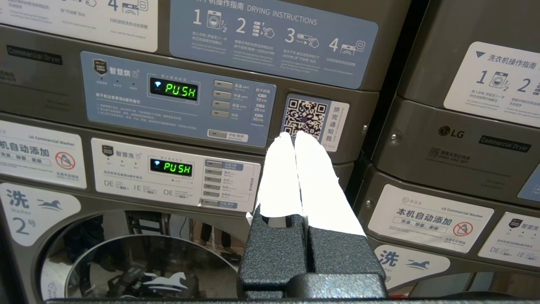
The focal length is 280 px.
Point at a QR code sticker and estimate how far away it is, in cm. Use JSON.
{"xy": [306, 112], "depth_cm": 43.7}
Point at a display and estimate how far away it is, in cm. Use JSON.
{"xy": [167, 88], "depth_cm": 40.9}
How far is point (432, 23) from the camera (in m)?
0.39
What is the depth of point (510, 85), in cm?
39.0
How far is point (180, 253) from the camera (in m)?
0.57
